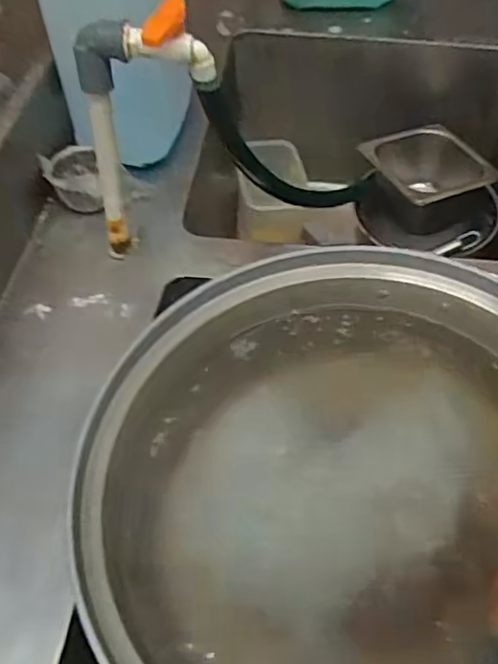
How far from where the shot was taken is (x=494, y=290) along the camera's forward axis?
1.970 ft

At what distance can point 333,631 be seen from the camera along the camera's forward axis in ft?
1.776

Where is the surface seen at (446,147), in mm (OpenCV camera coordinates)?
(321, -297, 1000)

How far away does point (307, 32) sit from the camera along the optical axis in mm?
987

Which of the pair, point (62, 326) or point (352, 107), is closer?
point (62, 326)

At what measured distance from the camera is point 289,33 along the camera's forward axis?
98.8 centimetres

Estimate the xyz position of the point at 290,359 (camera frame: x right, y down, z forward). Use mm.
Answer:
(48, 31, 694)

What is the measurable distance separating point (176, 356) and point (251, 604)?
0.792 feet

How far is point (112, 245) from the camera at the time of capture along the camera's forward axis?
69.1 centimetres

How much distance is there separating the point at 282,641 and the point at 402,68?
0.828 metres

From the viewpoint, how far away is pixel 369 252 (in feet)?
2.074

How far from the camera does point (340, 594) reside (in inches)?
22.24

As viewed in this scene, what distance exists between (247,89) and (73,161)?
394 mm

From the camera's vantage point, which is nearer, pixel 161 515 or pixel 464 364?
pixel 161 515

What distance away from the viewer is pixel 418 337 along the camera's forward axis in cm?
66.8

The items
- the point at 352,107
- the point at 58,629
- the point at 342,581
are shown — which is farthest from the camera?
the point at 352,107

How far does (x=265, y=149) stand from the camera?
97.6 centimetres

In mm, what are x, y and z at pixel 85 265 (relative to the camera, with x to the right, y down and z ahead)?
(-172, -70, 697)

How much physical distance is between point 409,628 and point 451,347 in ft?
0.929

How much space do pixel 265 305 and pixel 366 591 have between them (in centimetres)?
28.7

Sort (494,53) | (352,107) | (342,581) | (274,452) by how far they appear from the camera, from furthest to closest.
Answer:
(352,107)
(494,53)
(274,452)
(342,581)

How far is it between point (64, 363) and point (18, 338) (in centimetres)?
5.3
